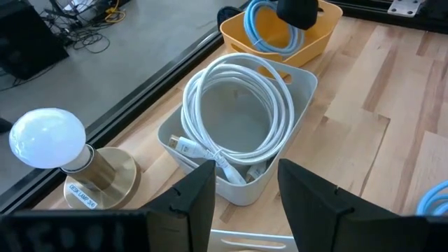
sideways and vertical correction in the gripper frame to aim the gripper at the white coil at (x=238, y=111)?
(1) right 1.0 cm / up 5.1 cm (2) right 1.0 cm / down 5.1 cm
(2) right 1.0 cm / down 5.1 cm
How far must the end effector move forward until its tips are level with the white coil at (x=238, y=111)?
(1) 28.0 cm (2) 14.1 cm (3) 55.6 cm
(1) 28.0 cm
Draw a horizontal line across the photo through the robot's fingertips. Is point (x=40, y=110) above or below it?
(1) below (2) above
(2) above
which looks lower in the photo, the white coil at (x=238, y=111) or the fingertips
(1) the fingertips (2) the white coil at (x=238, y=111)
(1) the fingertips
